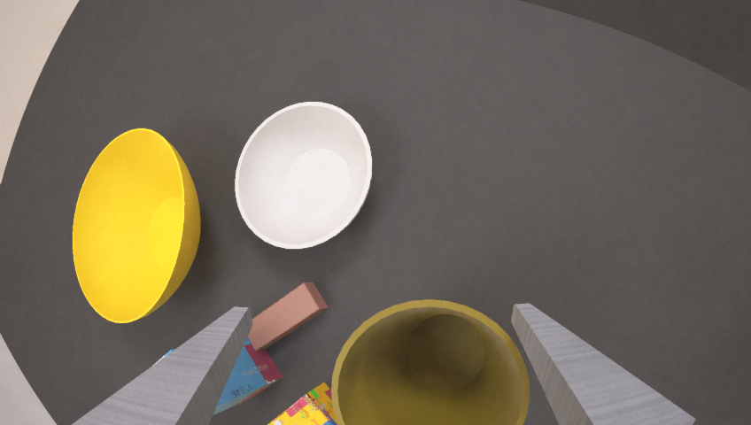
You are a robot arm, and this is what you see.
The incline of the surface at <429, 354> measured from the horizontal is 0 degrees.
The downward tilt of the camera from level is 72 degrees.
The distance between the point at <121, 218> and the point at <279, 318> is 196 mm.
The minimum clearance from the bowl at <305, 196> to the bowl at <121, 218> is 31 mm.
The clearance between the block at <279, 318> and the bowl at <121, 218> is 57 mm.
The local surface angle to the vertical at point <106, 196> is 31 degrees.
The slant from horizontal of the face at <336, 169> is 0 degrees.
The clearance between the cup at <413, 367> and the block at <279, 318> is 57 mm.
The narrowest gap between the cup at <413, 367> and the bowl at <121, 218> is 138 mm.
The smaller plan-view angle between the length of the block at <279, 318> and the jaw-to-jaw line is 33 degrees.
